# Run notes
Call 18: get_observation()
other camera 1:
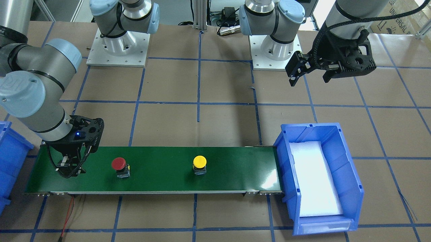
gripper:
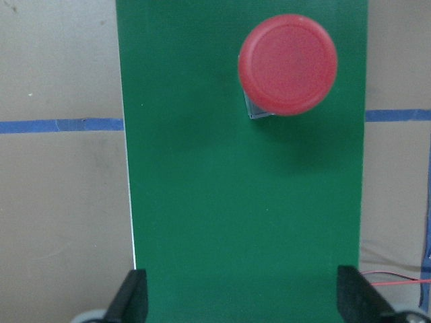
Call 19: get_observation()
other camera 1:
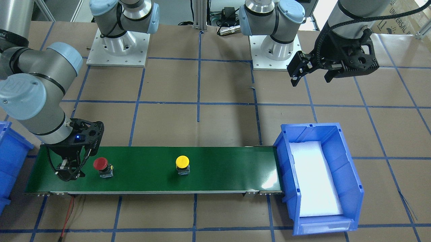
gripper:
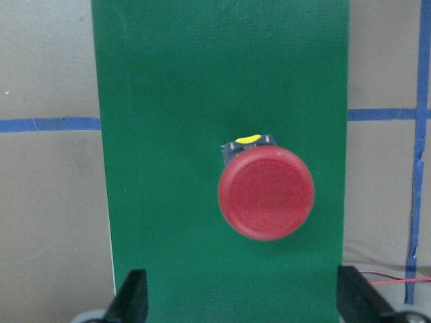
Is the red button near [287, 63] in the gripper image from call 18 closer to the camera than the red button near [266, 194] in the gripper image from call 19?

Yes

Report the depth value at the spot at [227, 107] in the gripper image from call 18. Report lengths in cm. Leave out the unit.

19.2

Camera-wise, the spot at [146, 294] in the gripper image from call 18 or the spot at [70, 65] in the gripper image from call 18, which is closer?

spot at [146, 294] in the gripper image from call 18

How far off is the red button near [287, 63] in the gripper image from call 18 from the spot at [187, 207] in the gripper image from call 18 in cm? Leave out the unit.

11.2

